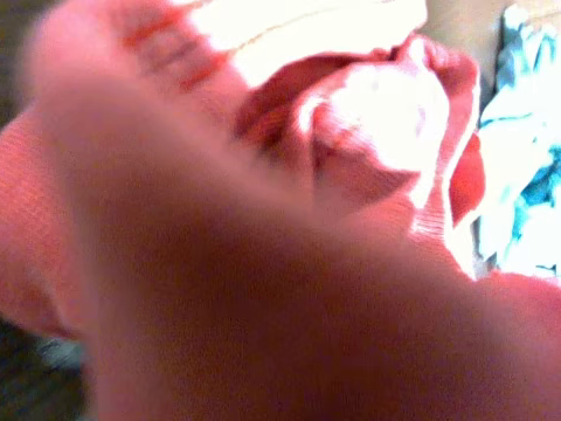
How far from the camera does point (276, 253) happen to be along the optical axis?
68 mm

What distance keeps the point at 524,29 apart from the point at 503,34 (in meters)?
0.030

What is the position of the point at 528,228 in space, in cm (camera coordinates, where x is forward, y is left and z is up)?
(46.8, -29.1, -2.1)

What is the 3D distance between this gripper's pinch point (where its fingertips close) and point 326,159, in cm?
5.8

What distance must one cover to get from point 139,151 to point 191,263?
0.092ft

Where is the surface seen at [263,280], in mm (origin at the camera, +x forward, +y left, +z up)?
(67, 3, -12)

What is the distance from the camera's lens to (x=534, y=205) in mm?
462

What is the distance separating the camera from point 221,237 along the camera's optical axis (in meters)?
0.070

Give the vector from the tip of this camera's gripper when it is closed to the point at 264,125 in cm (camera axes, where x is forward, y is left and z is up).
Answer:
(2.1, -0.3, 6.0)

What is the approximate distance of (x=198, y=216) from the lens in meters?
0.072

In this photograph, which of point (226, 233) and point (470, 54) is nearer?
point (226, 233)

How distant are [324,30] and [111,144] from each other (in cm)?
9.1

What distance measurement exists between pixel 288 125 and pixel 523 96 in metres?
0.424

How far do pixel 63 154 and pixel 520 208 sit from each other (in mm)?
501

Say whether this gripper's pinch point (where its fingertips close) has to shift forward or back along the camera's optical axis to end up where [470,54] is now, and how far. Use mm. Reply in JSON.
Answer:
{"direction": "forward", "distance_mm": 274}

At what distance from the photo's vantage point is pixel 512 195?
0.414 m

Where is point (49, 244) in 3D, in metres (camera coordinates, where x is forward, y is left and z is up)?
(0.073, 0.047, -0.007)

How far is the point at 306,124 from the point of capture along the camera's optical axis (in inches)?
4.47

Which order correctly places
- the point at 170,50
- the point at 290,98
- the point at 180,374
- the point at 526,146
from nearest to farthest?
1. the point at 180,374
2. the point at 170,50
3. the point at 290,98
4. the point at 526,146

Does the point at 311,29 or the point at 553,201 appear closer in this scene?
the point at 311,29

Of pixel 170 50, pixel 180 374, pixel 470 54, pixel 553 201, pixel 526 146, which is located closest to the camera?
pixel 180 374

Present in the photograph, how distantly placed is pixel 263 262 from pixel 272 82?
0.074 meters

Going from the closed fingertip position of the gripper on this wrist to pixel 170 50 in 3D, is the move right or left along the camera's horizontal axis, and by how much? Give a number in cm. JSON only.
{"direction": "left", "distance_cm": 2.2}

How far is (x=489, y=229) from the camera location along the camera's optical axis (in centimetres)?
36.9

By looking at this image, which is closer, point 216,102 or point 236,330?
point 236,330

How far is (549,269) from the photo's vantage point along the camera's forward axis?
0.524 meters

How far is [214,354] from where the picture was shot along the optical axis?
0.207ft
